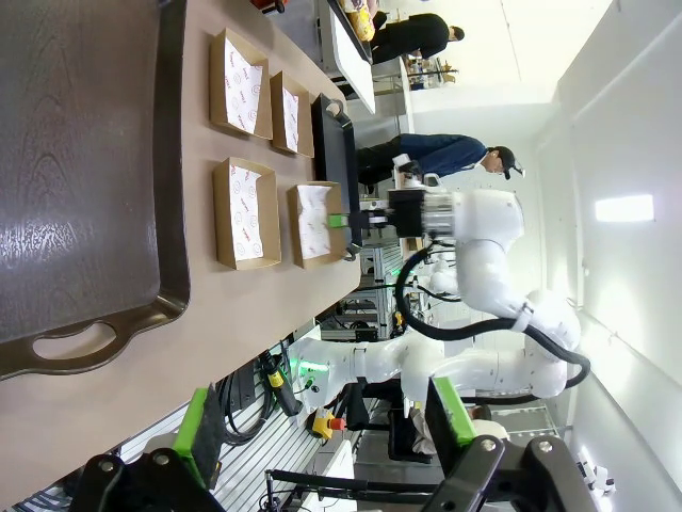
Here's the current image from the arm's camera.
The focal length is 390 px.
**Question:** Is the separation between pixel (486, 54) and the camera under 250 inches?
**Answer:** yep

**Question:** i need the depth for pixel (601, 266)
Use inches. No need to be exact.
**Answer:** From the viewpoint of this photo, pixel (601, 266) is 115 inches away.

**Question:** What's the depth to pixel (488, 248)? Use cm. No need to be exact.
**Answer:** Pixel (488, 248) has a depth from the camera of 61 centimetres.

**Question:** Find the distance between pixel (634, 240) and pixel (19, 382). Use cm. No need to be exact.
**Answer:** Between pixel (634, 240) and pixel (19, 382), the distance is 325 centimetres.

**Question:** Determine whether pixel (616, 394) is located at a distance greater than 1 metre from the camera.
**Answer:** yep

